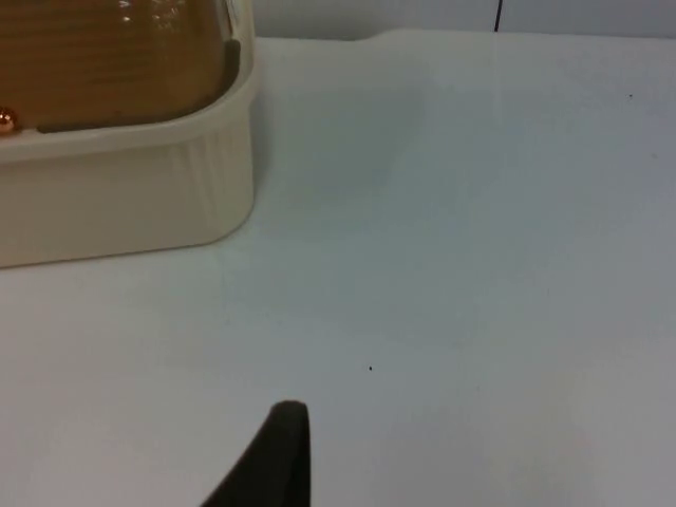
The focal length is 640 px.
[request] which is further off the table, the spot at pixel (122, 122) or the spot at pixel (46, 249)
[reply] spot at pixel (122, 122)
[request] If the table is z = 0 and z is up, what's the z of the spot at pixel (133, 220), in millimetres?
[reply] 44
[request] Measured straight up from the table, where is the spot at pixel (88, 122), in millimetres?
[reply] 137
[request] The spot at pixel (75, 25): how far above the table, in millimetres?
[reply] 184
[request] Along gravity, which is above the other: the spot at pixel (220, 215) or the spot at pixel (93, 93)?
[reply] spot at pixel (93, 93)
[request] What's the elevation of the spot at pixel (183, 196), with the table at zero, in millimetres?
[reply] 61
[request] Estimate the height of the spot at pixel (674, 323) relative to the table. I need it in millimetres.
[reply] 0
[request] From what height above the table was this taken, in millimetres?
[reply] 382
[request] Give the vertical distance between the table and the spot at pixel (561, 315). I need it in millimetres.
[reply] 0
